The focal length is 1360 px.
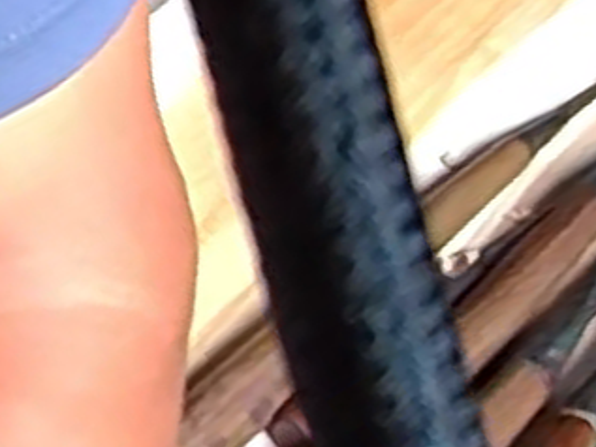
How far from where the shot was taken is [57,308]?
23.9 centimetres

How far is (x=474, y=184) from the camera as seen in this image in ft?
1.312

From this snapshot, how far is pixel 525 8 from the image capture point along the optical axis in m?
0.481

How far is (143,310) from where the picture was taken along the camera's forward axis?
25.0 centimetres

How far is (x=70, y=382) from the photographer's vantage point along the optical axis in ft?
0.763

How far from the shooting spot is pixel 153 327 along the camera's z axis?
25.4 cm

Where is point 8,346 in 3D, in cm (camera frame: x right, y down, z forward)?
(-4.9, 2.1, 23.4)

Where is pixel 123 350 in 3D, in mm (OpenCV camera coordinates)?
(-31, 23, 245)

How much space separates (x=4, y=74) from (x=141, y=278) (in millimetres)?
50

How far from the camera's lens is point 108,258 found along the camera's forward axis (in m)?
0.244

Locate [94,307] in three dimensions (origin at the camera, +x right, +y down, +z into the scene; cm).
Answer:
(-3.6, 1.5, 24.2)

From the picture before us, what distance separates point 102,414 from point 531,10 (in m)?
0.290

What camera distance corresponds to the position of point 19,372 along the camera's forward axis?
9.12 inches

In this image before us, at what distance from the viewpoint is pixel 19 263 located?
0.238 meters
